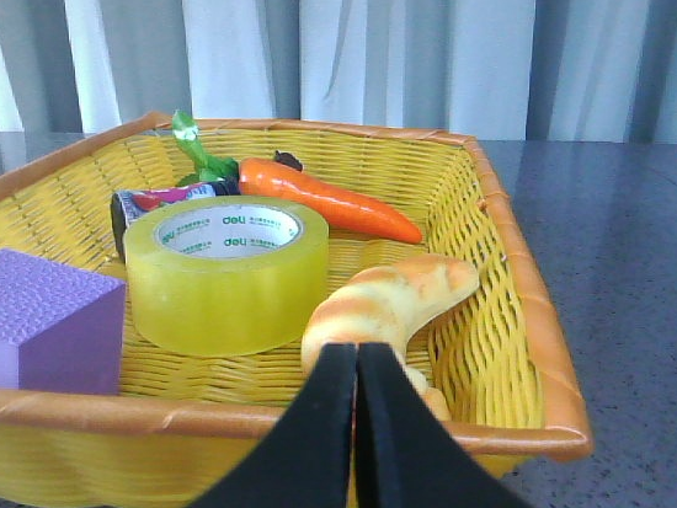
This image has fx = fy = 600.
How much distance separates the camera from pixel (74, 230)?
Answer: 15.2 in.
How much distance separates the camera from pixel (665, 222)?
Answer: 19.7 in.
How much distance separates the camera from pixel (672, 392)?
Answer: 11.7 in.
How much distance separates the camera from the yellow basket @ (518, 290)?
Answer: 9.8 in.
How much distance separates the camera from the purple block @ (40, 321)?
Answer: 8.8 in.
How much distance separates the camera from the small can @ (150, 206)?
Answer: 15.2 in.
